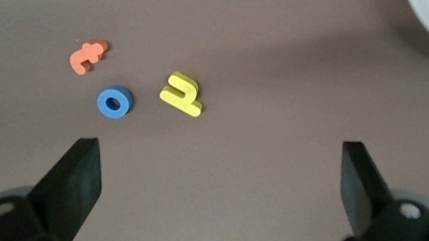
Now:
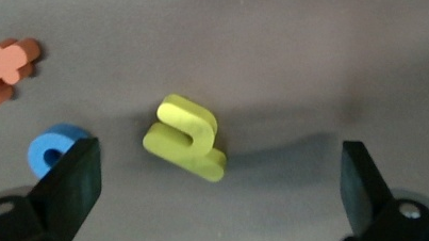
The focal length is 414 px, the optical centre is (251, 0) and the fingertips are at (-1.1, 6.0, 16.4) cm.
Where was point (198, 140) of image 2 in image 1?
[188, 94]
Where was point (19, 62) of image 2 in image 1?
[99, 51]
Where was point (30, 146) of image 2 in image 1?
[99, 96]
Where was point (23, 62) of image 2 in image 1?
[101, 51]
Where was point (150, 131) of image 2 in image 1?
[163, 90]
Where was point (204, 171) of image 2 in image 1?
[190, 111]
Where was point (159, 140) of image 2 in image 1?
[168, 94]
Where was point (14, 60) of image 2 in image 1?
[96, 50]
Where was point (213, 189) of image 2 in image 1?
[195, 120]
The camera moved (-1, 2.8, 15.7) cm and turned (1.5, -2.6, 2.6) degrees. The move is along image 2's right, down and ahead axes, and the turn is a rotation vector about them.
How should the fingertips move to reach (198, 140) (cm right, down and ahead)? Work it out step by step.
Same point in image 1: (188, 94)
Lens distortion: small
Without the rotation = (188, 94) rotated by (-1.5, 2.6, -2.6) degrees = (211, 107)
Shift in y = 107 − 140 = -33 px
Pixels from centre = 107 − 0 = 107 px
Depth = (focal length × move down − pixels from centre × move ahead) / shift = (414 × 2.8 − 107 × 15.7) / (-33) = (1159.2 − 1679.9) / (-33) = -520.7 / (-33) = 15.8 cm
Right of the camera = (x − centre x) × depth / focal length = (198 − 251) × 15.8 / 414 = -2.0 cm
Down from the camera = (y − centre y) × depth / focal length = (140 − 0) × 15.8 / 414 = 5.3 cm
Offset = (right, down, depth) − fingertips = (-2.0, 5.3, 15.8) − (-1.1, 6.0, 16.4) = (-0.9, -0.7, -0.6) cm
Between the fingers? yes
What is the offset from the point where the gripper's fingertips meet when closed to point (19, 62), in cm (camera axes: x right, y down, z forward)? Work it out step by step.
Same point in image 1: (99, 51)
Lens distortion: small
Without the rotation = (99, 51) rotated by (-1.5, 2.6, -2.6) degrees = (122, 68)
Shift in x = 122 − 19 = 103 px
Pixels from centre = 122 − 251 = -129 px
Depth = (focal length × move right − pixels from centre × move ahead) / shift = (414 × (-1) − (-129) × 15.7) / 103 = (-414 − (-2025.3)) / 103 = 1611.3 / 103 = 15.6 cm
Right of the camera = (x − centre x) × depth / focal length = (19 − 251) × 15.6 / 414 = -8.7 cm
Down from the camera = (y − centre y) × depth / focal length = (62 − 0) × 15.6 / 414 = 2.3 cm
Offset = (right, down, depth) − fingertips = (-8.7, 2.3, 15.6) − (-1.1, 6.0, 16.4) = (-7.6, -3.7, -0.8) cm
Between the fingers? no
